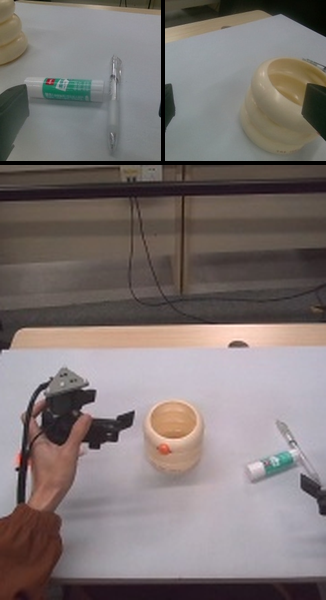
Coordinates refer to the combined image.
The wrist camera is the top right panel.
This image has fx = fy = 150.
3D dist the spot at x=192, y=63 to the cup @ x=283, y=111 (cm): 21.2
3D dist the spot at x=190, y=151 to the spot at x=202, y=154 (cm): 1.6
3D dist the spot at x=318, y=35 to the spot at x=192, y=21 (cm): 152.0
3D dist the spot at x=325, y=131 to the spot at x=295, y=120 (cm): 6.0
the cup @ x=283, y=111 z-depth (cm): 14.2
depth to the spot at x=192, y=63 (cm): 28.5
